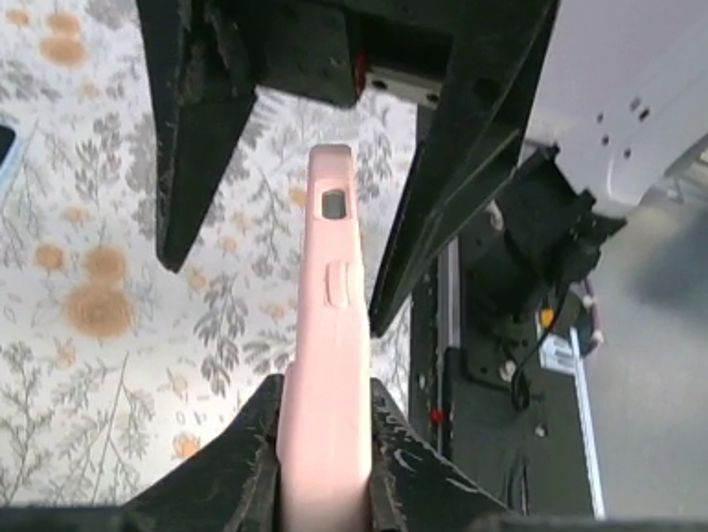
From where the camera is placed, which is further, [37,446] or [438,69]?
[37,446]

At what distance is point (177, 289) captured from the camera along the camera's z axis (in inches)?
20.73

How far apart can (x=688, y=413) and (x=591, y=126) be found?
296 mm

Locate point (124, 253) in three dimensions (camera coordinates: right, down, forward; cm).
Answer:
(-17.1, -0.9, 52.9)

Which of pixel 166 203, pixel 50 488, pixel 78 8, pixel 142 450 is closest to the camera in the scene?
pixel 166 203

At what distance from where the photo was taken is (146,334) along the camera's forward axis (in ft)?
1.62

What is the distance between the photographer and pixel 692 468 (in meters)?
0.60

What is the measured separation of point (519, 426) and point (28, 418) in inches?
14.03

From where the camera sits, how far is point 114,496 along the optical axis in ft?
1.37

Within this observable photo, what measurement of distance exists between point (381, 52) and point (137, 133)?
16.40 inches

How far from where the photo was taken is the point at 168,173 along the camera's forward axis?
0.22 metres

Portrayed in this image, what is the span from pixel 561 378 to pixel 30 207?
1.464ft

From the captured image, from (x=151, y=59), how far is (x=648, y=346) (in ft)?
1.94

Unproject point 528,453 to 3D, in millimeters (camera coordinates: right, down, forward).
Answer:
(134, 144, 547)

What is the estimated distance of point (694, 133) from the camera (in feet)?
1.56

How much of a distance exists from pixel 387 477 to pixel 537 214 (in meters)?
0.47

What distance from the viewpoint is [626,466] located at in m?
0.58

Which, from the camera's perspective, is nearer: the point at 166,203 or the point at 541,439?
the point at 166,203

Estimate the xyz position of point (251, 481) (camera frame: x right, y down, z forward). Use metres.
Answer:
(-0.013, 0.027, 0.089)

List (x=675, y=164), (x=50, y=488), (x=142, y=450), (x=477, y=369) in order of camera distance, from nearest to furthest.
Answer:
(x=50, y=488) < (x=142, y=450) < (x=675, y=164) < (x=477, y=369)

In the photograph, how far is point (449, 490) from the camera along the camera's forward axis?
87 millimetres

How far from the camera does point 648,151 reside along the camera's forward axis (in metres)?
0.49
